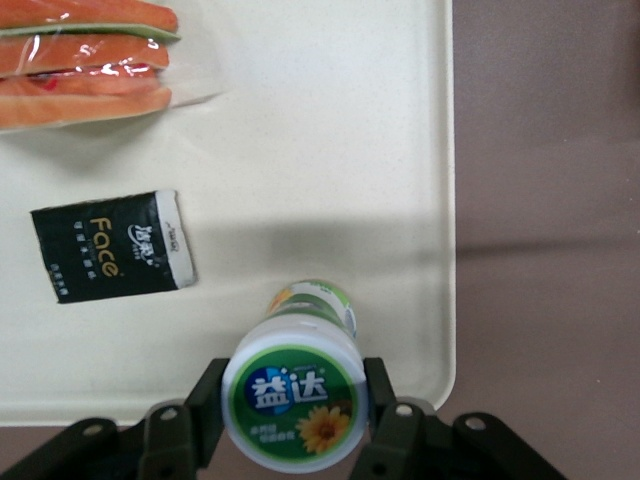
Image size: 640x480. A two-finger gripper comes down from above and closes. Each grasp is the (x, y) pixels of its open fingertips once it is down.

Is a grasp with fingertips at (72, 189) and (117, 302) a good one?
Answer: Yes

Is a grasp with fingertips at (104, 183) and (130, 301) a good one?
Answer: Yes

